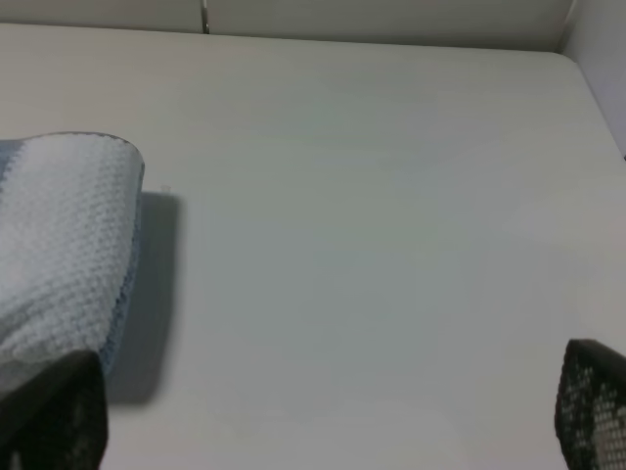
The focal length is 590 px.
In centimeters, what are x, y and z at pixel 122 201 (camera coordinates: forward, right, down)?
(42.1, -13.5, -2.4)

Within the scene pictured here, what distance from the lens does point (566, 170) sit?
0.552m

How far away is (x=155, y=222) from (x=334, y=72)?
0.871 feet

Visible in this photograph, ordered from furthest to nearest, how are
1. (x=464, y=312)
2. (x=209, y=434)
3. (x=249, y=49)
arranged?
(x=249, y=49)
(x=464, y=312)
(x=209, y=434)

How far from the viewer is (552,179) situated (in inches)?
21.37

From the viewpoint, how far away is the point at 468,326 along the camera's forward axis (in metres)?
0.436

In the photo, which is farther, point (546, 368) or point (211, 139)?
point (211, 139)

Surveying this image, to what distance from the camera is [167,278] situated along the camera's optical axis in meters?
0.450

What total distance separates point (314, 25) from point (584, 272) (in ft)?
1.289

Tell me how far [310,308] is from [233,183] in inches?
5.68

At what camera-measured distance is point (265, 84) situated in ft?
2.010

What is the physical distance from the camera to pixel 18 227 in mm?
386

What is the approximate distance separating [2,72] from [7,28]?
0.082m

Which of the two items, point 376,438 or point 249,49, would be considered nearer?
point 376,438

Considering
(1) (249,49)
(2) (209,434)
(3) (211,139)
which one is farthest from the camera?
(1) (249,49)

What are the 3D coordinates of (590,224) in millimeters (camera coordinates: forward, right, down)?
(510, 233, -9)

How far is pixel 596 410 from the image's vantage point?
3.97 inches

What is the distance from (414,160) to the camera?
0.550m

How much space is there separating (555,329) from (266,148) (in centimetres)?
28.8

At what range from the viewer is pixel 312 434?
378 mm

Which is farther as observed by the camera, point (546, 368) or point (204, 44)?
point (204, 44)

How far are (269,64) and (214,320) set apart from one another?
0.321m

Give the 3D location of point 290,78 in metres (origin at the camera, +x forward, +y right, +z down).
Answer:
(0.621, -0.025, -0.163)
